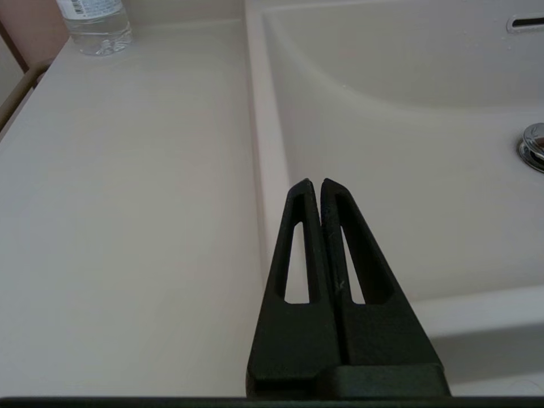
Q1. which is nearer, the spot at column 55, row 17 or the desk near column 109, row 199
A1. The desk near column 109, row 199

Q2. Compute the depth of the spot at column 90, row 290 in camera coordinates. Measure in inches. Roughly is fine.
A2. 9 in

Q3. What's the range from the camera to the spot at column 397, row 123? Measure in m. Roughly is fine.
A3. 0.41 m

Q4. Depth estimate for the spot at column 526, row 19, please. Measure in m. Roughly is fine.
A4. 0.37 m

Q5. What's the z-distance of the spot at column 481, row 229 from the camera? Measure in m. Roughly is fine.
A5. 0.31 m

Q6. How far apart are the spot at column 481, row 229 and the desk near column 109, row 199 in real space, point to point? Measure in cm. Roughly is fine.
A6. 31 cm

